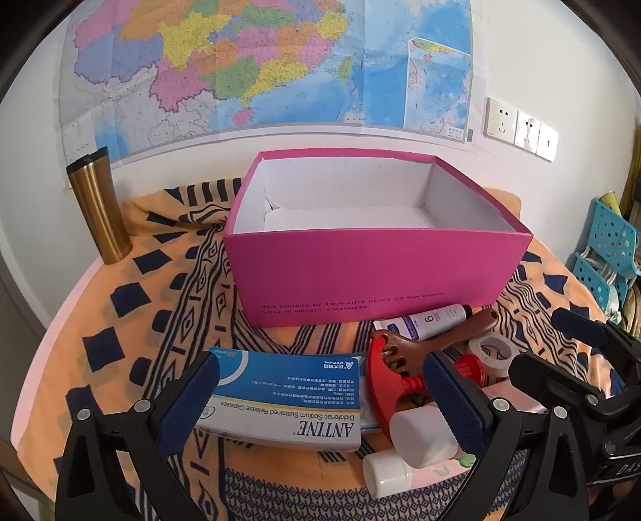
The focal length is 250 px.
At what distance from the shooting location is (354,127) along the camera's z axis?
35.2 centimetres

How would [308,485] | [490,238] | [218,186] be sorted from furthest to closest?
[218,186], [490,238], [308,485]

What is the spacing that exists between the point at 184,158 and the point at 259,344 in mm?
375

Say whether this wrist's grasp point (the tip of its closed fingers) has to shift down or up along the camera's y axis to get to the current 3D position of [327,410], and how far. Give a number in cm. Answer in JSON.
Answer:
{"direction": "down", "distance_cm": 4.0}

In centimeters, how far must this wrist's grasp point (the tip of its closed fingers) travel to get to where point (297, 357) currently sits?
3.6

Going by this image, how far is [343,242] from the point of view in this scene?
0.17 meters

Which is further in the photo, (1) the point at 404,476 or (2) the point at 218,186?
(2) the point at 218,186

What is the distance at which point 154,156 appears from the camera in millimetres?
348

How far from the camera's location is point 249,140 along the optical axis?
1.171ft

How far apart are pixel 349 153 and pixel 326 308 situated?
25.5 centimetres

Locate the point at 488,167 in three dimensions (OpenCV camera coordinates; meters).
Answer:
(0.348, -0.239, 0.386)

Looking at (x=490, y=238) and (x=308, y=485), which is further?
(x=490, y=238)

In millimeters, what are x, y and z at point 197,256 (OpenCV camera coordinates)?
(-177, -37, 320)

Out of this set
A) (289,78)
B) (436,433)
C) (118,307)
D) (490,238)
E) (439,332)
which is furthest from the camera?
(289,78)

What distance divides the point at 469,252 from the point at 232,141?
0.39 meters

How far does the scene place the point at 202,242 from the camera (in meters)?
0.35

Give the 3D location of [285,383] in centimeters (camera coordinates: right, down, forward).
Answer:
(-2.3, 6.3, 14.4)

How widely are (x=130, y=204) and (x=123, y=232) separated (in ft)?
0.29

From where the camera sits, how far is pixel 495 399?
0.211 ft

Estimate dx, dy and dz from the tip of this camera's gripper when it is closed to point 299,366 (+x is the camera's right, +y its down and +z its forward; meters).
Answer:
(-0.014, 0.020, 0.023)

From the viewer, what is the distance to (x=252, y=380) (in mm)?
145

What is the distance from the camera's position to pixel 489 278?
0.705 ft

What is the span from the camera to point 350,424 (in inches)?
4.89

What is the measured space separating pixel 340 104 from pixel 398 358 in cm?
37.9

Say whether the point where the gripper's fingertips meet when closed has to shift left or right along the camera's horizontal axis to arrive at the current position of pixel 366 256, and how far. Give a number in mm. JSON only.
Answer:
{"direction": "right", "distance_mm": 34}

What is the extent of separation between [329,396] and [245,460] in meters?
0.08

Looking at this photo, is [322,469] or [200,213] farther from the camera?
[200,213]
